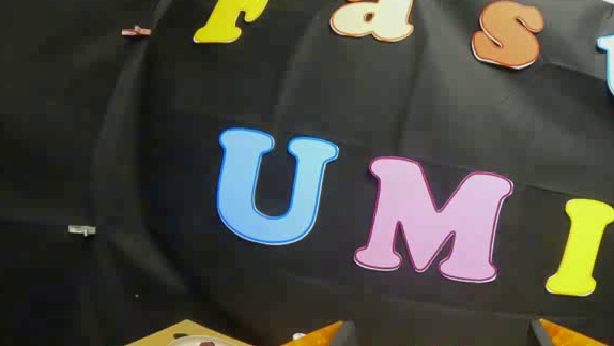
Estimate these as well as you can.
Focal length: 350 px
Give me the range from the camera to pixel (414,94).
A) 55.4 inches
B) 18.3 inches
C) 10.5 inches
D) 31.8 inches
D)
How far does pixel (429,86) lie from the point of view of this shot?
A) 49.4 inches
B) 77.6 inches
C) 31.5 inches
C)
Distance, pixel (380,35) to pixel (414,94)?
A) 8.5 inches
B) 1.8 inches
C) 0.9 inches
D) 4.0 inches
A)
